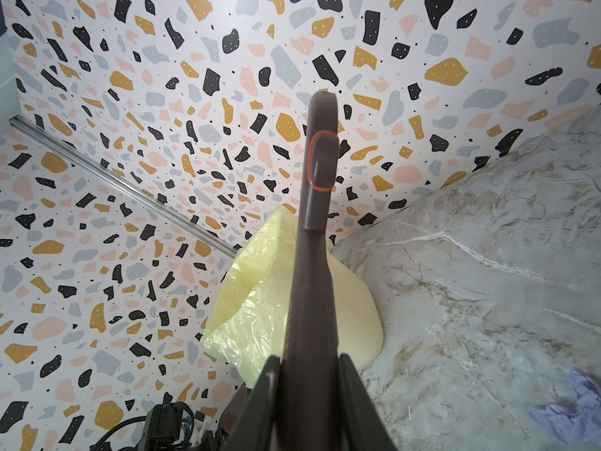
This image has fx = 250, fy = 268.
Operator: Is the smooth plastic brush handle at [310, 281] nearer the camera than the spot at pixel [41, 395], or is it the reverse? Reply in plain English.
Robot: The smooth plastic brush handle at [310, 281], it seems.
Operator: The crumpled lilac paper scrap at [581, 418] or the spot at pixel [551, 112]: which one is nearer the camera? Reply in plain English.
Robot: I'd say the crumpled lilac paper scrap at [581, 418].
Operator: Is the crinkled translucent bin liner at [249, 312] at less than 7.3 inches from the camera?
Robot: no
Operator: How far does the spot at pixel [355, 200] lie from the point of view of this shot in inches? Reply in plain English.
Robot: Approximately 27.0 inches.
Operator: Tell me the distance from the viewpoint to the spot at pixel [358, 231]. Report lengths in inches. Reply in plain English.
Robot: 28.8 inches from the camera.
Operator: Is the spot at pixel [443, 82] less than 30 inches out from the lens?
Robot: yes
